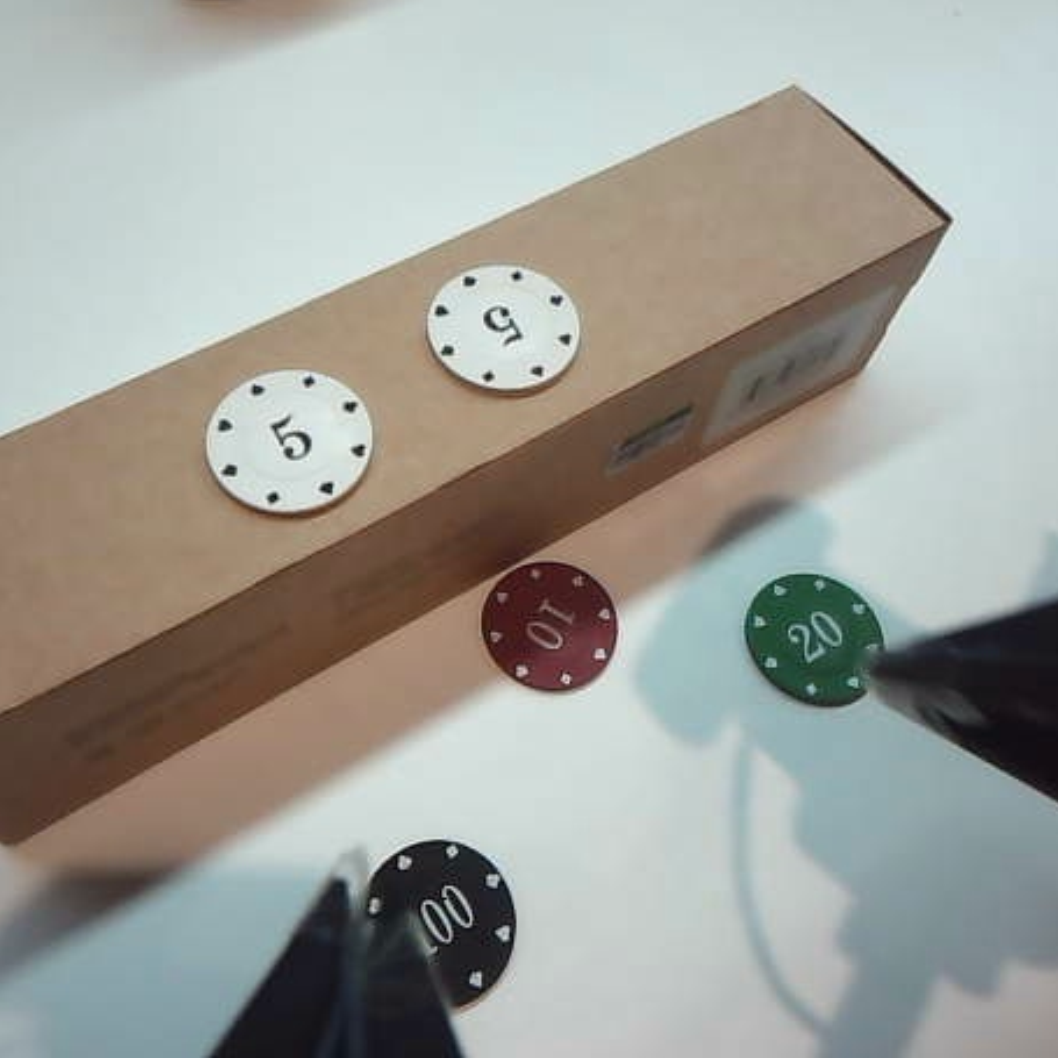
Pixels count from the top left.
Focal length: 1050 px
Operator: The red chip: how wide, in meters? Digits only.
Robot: 0.039
